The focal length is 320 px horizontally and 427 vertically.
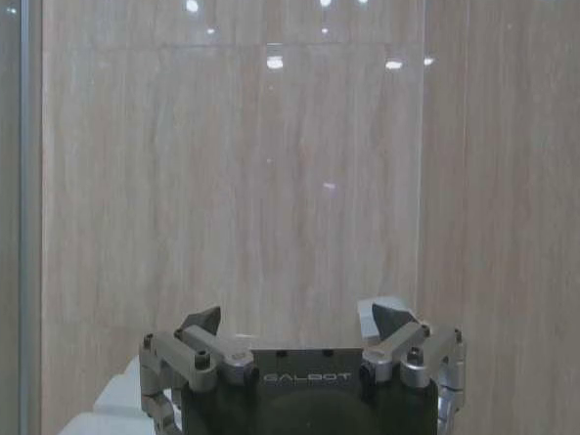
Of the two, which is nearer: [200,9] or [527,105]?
[527,105]

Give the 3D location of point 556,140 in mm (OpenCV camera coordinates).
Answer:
(281, -61, 336)

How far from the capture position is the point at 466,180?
1.795 ft

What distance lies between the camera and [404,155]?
799 mm

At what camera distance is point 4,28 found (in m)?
0.87

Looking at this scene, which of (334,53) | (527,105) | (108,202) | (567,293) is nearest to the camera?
(567,293)

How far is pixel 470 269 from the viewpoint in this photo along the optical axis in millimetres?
518

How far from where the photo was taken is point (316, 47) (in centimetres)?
82.2

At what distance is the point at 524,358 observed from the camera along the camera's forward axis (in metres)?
0.38

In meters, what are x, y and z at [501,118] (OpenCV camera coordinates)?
(0.294, -0.103, 0.443)

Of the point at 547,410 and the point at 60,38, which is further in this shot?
the point at 60,38

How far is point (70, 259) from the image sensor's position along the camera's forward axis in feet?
2.99

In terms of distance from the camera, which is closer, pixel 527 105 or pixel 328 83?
pixel 527 105

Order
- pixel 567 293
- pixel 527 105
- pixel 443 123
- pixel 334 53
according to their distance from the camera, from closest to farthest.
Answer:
pixel 567 293 < pixel 527 105 < pixel 443 123 < pixel 334 53

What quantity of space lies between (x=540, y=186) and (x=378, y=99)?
49.5 centimetres

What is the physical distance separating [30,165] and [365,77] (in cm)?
95.6

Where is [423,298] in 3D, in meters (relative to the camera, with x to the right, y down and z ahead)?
(0.314, 0.143, 0.746)

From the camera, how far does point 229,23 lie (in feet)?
2.79

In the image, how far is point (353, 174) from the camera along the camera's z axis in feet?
2.67

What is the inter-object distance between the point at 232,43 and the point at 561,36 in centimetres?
70.8

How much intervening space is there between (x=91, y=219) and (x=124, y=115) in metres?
0.24

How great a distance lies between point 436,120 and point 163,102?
699 millimetres

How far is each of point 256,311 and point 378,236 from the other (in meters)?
0.35
